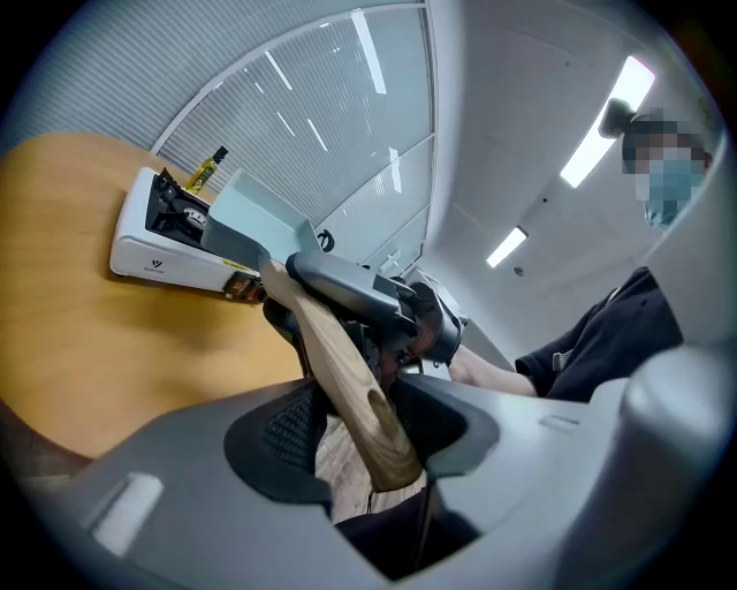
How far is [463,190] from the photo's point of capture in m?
2.242

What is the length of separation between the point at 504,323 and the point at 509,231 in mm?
2265

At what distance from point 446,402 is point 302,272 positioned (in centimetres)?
9.2

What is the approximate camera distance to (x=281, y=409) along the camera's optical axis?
0.057 meters

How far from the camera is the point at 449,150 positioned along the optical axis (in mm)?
1459

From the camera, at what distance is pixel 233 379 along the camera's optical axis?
0.196 metres

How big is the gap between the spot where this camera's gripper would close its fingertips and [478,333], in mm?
4254

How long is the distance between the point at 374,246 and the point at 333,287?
2.065 m

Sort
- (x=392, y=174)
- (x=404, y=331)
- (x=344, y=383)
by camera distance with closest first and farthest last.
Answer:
1. (x=344, y=383)
2. (x=404, y=331)
3. (x=392, y=174)

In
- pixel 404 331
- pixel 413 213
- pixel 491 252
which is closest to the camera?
pixel 404 331

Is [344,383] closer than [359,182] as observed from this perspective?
Yes

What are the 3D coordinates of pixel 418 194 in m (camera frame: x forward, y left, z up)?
(1.794, -0.591, 1.138)

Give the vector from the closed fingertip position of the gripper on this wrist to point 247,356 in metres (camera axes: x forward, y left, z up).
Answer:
(0.139, 0.210, -0.054)

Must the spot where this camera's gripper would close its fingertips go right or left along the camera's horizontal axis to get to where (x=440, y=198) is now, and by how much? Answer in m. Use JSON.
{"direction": "right", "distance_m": 1.038}

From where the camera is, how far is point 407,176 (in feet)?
4.741

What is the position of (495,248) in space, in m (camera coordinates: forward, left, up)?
(2.625, -2.283, 0.797)

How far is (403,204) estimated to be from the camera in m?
1.782

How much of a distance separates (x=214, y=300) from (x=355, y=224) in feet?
4.698

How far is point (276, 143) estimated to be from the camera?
0.644 meters

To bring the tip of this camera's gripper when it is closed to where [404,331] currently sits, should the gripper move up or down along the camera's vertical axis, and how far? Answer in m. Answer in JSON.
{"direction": "up", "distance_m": 0.025}

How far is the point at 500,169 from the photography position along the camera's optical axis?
1615 mm

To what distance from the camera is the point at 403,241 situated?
2.551m

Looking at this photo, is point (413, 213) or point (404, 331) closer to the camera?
point (404, 331)

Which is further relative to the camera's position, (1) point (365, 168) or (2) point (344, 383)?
(1) point (365, 168)

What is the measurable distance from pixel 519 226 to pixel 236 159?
2717 millimetres

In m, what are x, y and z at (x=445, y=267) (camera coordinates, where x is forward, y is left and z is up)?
(3.819, -1.814, 0.589)

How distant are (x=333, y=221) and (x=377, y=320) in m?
1.382
